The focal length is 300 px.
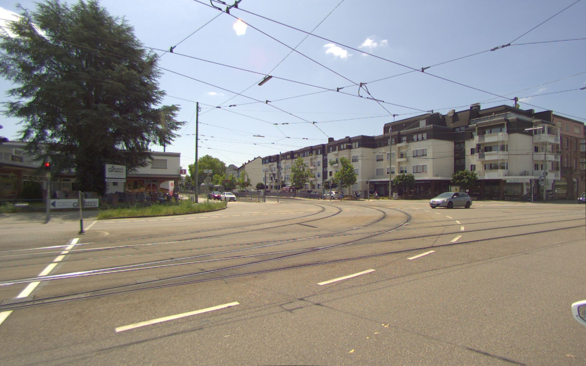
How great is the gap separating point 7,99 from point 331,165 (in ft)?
184

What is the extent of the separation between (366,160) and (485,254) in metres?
57.4

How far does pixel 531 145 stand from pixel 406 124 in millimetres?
20482

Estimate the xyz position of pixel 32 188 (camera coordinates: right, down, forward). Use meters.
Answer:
(-21.95, 0.29, 25.12)

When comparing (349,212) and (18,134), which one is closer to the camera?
(349,212)

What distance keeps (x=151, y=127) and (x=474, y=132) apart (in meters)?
49.2

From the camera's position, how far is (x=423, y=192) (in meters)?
53.5

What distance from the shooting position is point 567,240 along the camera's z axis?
896 centimetres

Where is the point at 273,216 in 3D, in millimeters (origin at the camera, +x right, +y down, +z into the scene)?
(-1219, 1659, 16598)

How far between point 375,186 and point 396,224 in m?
51.7

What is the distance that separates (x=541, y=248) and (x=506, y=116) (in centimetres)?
4936

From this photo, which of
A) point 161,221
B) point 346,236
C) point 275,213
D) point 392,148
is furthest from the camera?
point 392,148

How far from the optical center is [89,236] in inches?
373

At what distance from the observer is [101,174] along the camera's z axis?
1148 inches

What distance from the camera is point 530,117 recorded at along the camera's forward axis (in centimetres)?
5074

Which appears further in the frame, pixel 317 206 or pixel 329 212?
pixel 317 206

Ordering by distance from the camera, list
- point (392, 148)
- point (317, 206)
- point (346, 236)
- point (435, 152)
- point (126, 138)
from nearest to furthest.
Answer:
point (346, 236)
point (317, 206)
point (126, 138)
point (435, 152)
point (392, 148)

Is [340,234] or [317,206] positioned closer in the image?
[340,234]

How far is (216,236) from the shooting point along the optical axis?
9.74 meters

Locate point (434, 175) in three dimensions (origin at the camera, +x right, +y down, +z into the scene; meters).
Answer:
(23.35, -1.52, 50.25)

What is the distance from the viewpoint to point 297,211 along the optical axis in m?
20.7

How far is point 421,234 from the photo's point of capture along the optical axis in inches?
404

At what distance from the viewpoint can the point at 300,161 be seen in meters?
68.1
